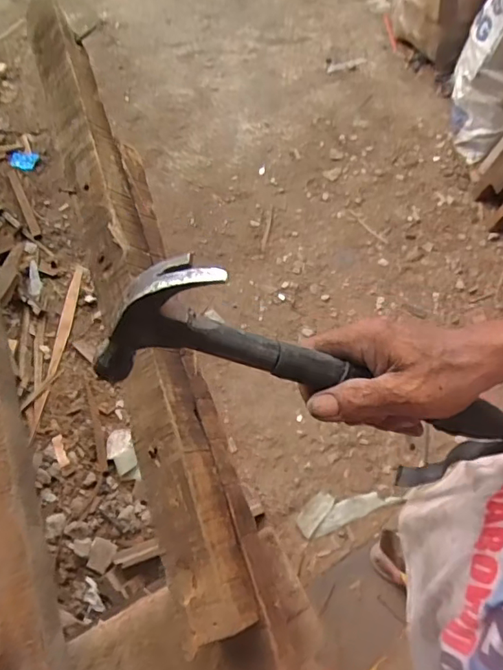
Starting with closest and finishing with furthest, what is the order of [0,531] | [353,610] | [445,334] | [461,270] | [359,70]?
[445,334]
[0,531]
[353,610]
[461,270]
[359,70]

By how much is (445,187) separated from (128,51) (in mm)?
1207

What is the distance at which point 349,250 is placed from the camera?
1.532m

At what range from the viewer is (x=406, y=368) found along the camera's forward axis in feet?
1.125

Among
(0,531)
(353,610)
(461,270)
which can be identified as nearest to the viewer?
(0,531)

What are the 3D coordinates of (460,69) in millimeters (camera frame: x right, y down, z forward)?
(598, -760, 1494)

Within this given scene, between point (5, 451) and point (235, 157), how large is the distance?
141.6 centimetres

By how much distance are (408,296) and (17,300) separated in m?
1.137

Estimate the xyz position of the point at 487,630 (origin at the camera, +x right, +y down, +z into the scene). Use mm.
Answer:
(158, 198, 356)

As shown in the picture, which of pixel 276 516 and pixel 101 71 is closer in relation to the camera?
pixel 276 516

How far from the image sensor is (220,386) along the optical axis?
4.628 ft

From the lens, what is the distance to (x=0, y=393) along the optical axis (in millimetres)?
506

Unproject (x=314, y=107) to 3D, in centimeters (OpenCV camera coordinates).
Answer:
(21.1, -76.7, 174.7)

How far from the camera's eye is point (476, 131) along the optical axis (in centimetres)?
153.6

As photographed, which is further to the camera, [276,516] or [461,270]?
[461,270]

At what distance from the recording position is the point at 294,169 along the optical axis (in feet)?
5.475

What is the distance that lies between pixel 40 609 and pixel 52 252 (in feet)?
4.430

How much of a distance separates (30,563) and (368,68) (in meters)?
1.816

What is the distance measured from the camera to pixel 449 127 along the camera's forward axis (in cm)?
159.9

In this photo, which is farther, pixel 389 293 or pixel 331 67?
pixel 331 67

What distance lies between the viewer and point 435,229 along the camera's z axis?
1530 mm

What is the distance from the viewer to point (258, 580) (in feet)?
1.340

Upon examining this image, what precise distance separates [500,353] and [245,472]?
1027 mm
